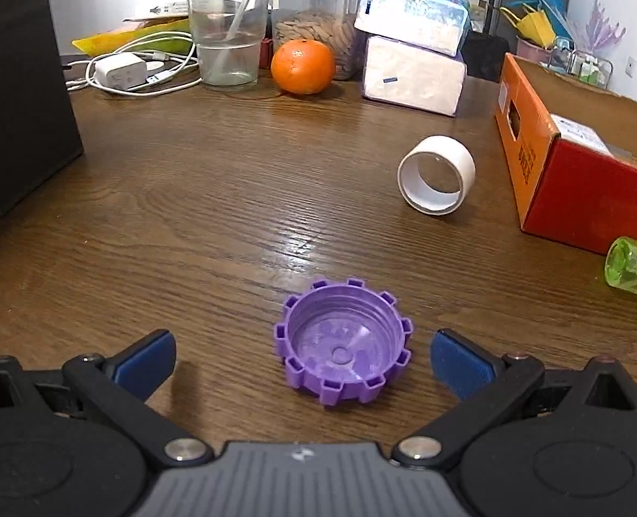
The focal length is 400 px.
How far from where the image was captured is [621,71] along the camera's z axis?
132.3 centimetres

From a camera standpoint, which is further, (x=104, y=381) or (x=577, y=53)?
(x=577, y=53)

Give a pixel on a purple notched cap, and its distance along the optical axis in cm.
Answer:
[343, 355], 15.7 cm

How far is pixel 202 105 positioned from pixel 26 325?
0.870 ft

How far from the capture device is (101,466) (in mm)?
51

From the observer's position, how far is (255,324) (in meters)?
0.177

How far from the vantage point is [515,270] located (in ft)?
0.700

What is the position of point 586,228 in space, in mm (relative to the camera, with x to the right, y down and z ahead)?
(174, -17, 218)

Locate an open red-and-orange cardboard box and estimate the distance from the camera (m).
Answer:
(591,193), 0.201 m

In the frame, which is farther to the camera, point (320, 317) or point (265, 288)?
point (265, 288)

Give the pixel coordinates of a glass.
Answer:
(229, 37)

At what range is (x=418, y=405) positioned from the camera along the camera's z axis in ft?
0.500

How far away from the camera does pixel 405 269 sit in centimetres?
20.9

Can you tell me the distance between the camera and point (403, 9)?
31.3 cm

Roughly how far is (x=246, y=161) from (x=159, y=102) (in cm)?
16.0

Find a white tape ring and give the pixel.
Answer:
(437,182)

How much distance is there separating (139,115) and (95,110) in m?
0.063

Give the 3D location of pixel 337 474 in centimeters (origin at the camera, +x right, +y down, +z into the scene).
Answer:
(0.3, 3.3, 5.6)

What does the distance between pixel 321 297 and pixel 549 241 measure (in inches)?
6.62

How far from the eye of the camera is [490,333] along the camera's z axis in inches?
7.10

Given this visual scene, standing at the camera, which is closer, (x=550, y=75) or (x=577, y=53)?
(x=550, y=75)
